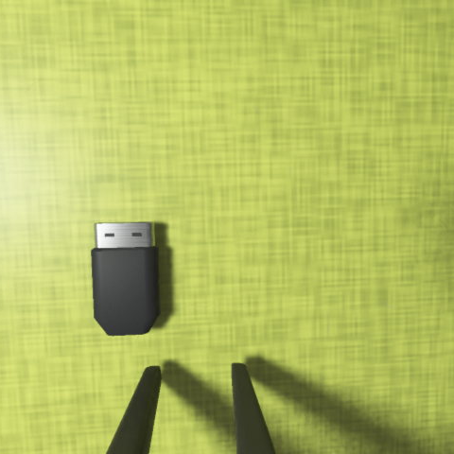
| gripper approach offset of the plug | 0.5 centimetres. |
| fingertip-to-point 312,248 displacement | 4.2 centimetres right, 3.8 centimetres up and 2.1 centimetres forward. |
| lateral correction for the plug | 2.3 centimetres left. |
